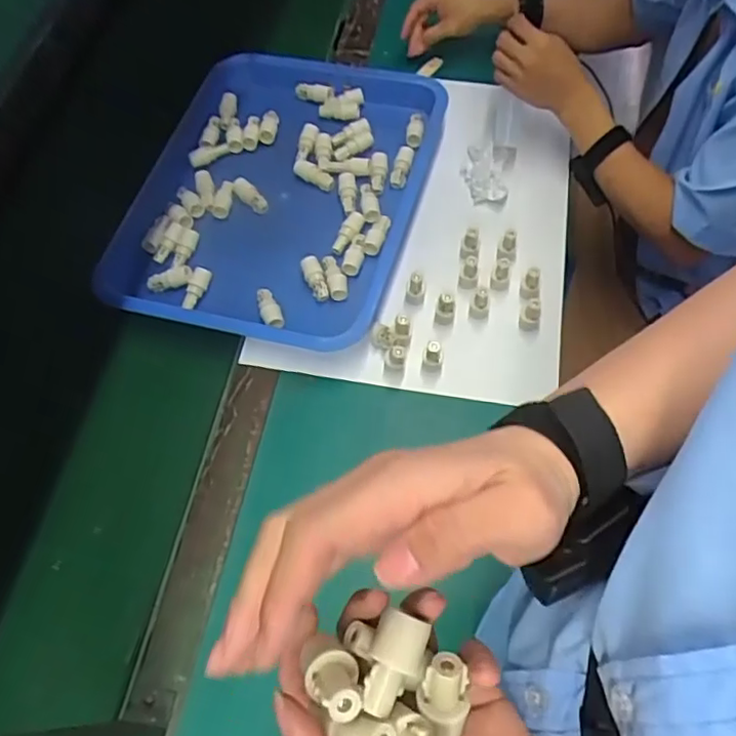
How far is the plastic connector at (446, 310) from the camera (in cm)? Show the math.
Endpoints: (447, 292), (443, 325)
Real span ≈ 3.7 cm
Span in the image = √((447 − 443)² + (325 − 292)²) = 33 px
Focal length ≈ 620 px
Distance = focal length × real span / span in the image = 620 × 3.7 / 33 = 69.5 cm
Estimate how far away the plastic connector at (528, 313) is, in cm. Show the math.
Endpoints: (532, 299), (527, 331)
Real span ≈ 3.7 cm
Span in the image = √((532 − 527)² + (331 − 299)²) = 32 px
Distance = focal length × real span / span in the image = 620 × 3.7 / 32 = 71.7 cm
